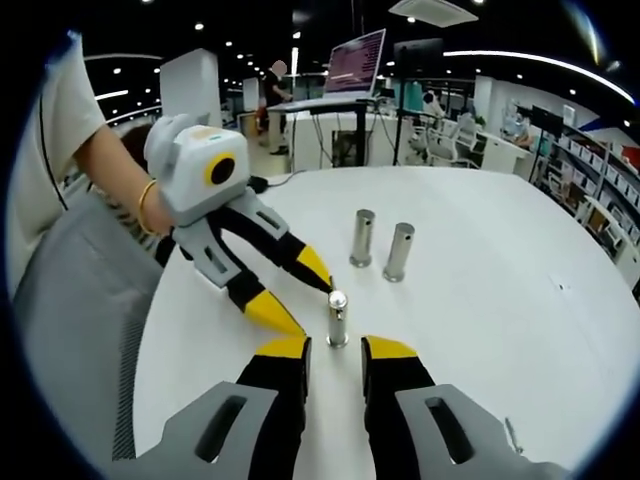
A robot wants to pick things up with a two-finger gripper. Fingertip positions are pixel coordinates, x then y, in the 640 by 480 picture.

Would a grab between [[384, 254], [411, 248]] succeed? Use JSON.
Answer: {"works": true}

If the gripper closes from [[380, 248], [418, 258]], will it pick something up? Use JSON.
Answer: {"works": true}

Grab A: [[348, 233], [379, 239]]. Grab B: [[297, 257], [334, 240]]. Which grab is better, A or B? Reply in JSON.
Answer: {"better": "A", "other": "misses"}

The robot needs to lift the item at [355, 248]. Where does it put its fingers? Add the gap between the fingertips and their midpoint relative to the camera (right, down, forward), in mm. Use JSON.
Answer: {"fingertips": [[344, 236], [382, 240]], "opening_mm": 41, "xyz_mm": [36, -7, 228]}

